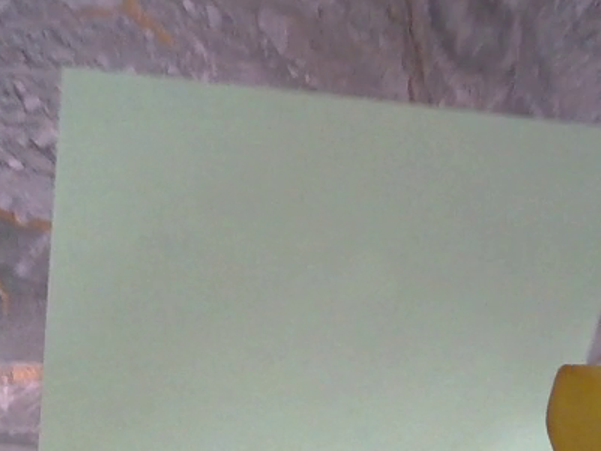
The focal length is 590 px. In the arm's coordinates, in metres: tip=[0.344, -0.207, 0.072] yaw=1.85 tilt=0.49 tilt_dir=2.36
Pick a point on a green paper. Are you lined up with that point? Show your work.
Green paper: at (322, 300)
Going straight down, the gripper lands at: (155, 281)
Error right in the image ≈ 0.048 m
Error up in the image ≈ -0.014 m
Image right, in the arm's axes = (cos(yaw), sin(yaw)) = (cos(1.85), sin(1.85)) = (-0.276, 0.961)
Image up, in the arm's axes = (-sin(yaw), cos(yaw)) = (-0.961, -0.276)
Move = error right × image right + error up × image up = 0.048 × (-0.276, 0.961) + (-0.014) × (-0.961, -0.276) = (0.000, 0.050) m
New position = tip + move = (0.344, -0.207) + (0.000, 0.050) = (0.344, -0.157) m
Distance to move = √(0.000² + 0.050²) = 0.050 m
Lined up (within 0.02 m)? 0.050 ≥ 0.02, so no
